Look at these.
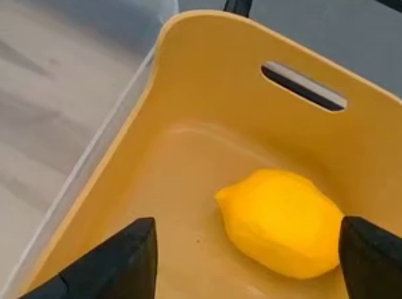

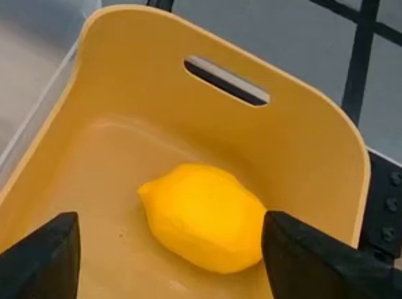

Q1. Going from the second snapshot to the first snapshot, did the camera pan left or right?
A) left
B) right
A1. A

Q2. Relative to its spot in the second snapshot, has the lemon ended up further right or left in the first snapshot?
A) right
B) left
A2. A

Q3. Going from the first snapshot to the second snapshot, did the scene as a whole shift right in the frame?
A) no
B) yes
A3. A

